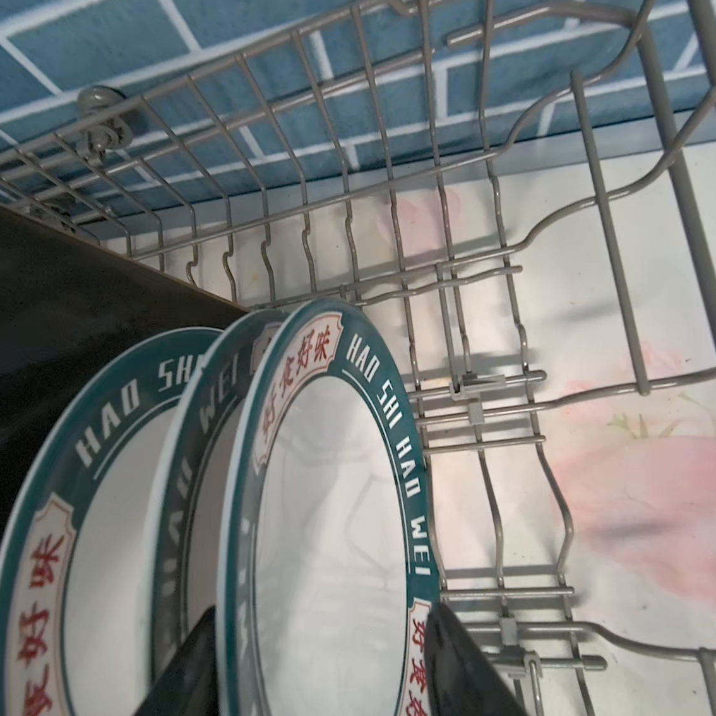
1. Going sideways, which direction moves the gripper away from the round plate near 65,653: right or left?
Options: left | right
right
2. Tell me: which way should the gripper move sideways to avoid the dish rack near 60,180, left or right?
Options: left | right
right
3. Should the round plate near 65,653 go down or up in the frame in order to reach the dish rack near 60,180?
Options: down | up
up
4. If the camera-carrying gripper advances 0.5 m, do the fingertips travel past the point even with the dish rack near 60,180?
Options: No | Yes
Yes
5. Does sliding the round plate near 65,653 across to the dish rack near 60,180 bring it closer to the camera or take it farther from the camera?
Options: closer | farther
farther
